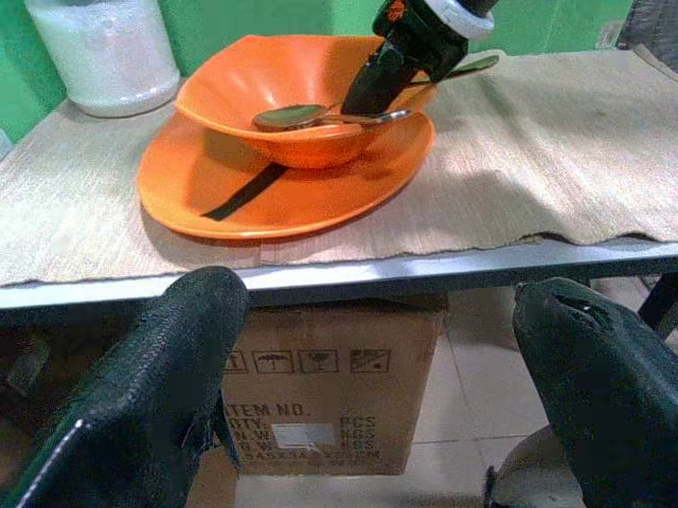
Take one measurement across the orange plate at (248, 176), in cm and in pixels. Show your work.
Actual size ≈ 19.1 cm
Edges: (138, 177), (412, 175)
Size in pixels = √((412 - 138)² + (177 - 175)²) = 274 px
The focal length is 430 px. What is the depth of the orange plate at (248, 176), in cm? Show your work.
Depth = focal length × actual size / size in pixels = 430 × 19.1 / 274 = 30.0 cm
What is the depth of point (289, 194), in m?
0.297
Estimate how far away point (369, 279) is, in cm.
25.3
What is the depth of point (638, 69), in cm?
44.1
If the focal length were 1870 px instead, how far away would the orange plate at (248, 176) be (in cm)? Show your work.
Depth = focal length × actual size / size in pixels = 1870 × 19.1 / 274 = 130.4 cm
